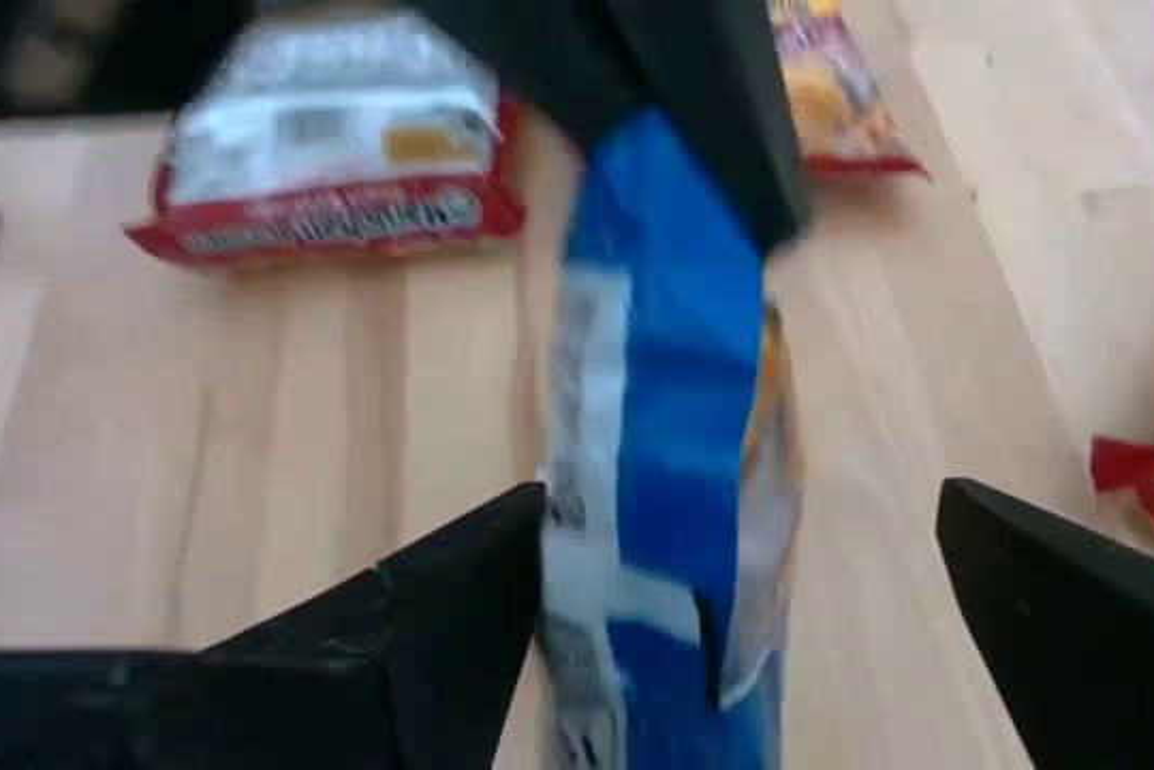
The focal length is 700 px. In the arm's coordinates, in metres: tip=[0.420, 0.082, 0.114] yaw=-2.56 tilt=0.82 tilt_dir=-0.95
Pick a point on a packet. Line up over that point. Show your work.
Packet: at (674, 445)
Spot straight below the gripper: (742, 505)
Offset right in the picture ≈ -0.009 m
Offset up in the picture ≈ -0.006 m (measured in the arm's xy plane; from this camera angle, the point appears above the landing spot)
Picture right, in the arm's axes = (cos(yaw), sin(yaw)) = (cos(-2.56), sin(-2.56)) = (-0.836, -0.549)
Picture up, in the arm's axes = (-sin(yaw), cos(yaw)) = (0.549, -0.836)
Move = offset right · picture right + offset up · picture up = -0.009 · (-0.836, -0.549) + (-0.006) · (0.549, -0.836) = (0.004, 0.010) m
Target = tip + move = (0.420, 0.082) + (0.004, 0.010) = (0.424, 0.092) m
Length of the move = √(0.004² + 0.010²) = 0.011 m
Already lined up (within 0.02 m)? 0.011 < 0.02, so yes
